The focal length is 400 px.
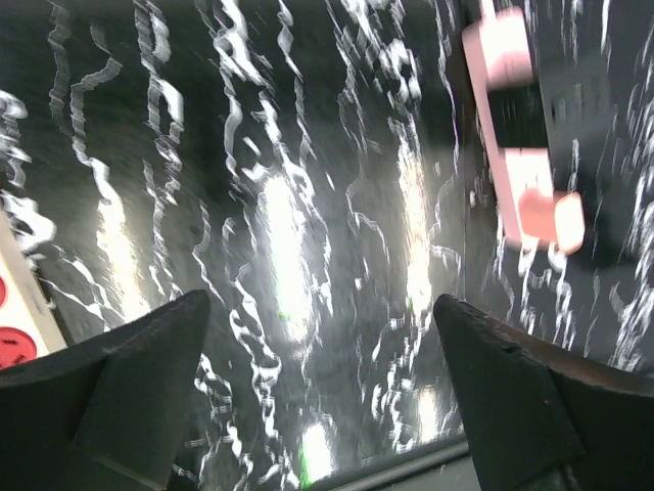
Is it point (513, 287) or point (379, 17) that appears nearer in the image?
point (379, 17)

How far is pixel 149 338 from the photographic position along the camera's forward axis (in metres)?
0.099

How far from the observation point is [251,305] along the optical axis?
0.335 metres

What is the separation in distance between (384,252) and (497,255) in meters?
0.127

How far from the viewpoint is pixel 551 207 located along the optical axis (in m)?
0.330

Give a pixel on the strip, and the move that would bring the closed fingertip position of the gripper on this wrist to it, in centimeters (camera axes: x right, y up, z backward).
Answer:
[526,179], offset (18.1, 8.2, -20.9)

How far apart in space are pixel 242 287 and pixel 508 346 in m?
0.262

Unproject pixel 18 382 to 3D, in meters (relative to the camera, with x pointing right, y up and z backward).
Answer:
(-0.048, -0.021, -0.061)

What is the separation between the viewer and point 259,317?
0.340 metres

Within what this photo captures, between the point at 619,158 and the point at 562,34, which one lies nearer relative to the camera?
the point at 562,34

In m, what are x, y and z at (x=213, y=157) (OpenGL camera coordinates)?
(-0.087, 0.070, -0.300)

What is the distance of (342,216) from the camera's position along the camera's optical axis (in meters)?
0.343

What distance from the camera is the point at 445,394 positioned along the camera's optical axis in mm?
423

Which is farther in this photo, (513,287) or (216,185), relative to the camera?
(513,287)

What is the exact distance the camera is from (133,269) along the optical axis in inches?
11.83

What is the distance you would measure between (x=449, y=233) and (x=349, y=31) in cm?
19.7

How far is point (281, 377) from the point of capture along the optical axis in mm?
359

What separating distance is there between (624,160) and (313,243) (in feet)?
1.174
